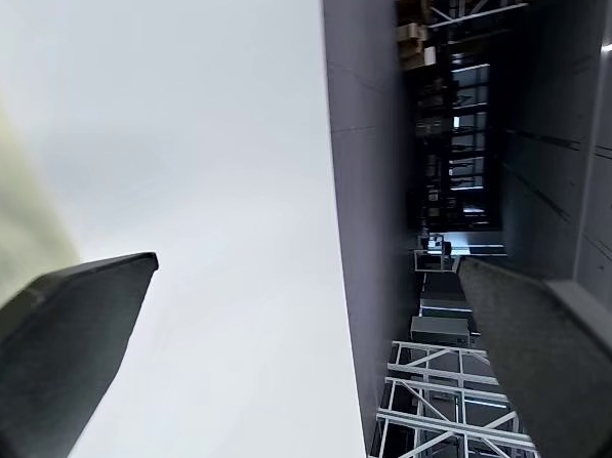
Which is nearer to us in this shot, the point at (131, 446) or the point at (600, 397)? Reply in plain English. -> The point at (600, 397), by the look of it.
Looking at this photo, what's the depth of the point at (517, 314)? Roughly is fine. Reply in plain English. -> Roughly 67 mm.
Is it the point at (38, 436) or the point at (494, 273) that's farther from the camera? Reply in plain English. -> The point at (494, 273) sits farther back.
Need depth of the point at (121, 321) from the camera. Roughly is fine. Reply in plain English. -> Roughly 79 mm from the viewpoint.
